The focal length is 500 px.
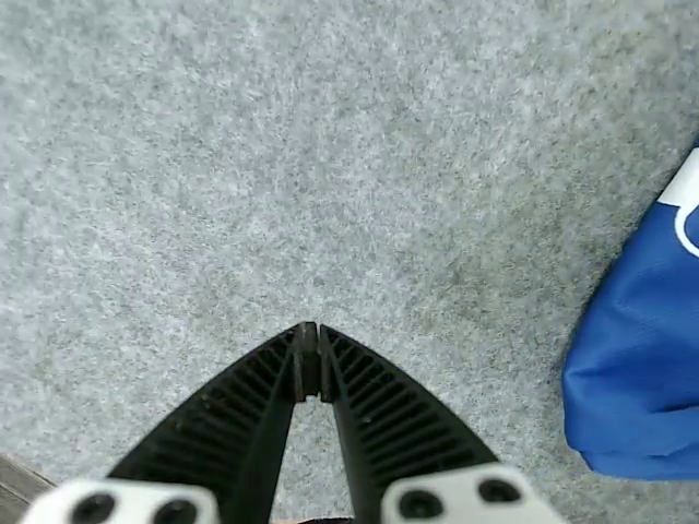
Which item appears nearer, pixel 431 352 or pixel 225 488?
pixel 225 488

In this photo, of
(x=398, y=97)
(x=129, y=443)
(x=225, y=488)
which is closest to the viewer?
(x=225, y=488)

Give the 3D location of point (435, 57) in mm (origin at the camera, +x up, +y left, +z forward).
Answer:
(69, -34, 173)

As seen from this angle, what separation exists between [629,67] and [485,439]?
154 millimetres

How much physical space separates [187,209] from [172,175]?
14 millimetres

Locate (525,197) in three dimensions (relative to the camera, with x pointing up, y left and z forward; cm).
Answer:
(2.2, -7.0, 18.5)

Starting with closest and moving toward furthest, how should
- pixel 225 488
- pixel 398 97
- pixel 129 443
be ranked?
pixel 225 488 < pixel 398 97 < pixel 129 443

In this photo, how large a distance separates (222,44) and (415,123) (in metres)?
0.07

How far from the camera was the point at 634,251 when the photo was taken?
0.18 metres

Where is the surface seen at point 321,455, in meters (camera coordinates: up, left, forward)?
(-0.087, 0.006, 0.217)

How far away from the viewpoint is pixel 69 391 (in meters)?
0.21

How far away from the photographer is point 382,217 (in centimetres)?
18.9

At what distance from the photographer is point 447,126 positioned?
0.18m

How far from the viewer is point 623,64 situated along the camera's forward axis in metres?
0.17

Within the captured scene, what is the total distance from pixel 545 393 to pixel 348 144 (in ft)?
0.43

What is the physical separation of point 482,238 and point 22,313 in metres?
0.19

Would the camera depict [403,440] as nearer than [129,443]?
Yes

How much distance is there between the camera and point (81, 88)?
0.18m

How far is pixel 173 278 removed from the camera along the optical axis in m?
0.20

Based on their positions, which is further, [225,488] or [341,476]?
[341,476]

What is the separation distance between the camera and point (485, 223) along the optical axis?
188 mm

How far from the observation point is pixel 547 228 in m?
0.19

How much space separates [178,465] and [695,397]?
202 millimetres
